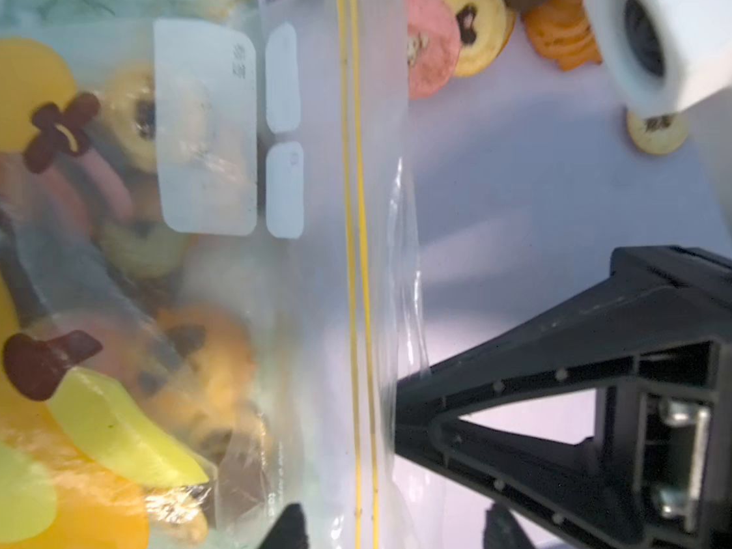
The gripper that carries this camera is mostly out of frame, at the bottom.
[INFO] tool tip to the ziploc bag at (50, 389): 10.0cm
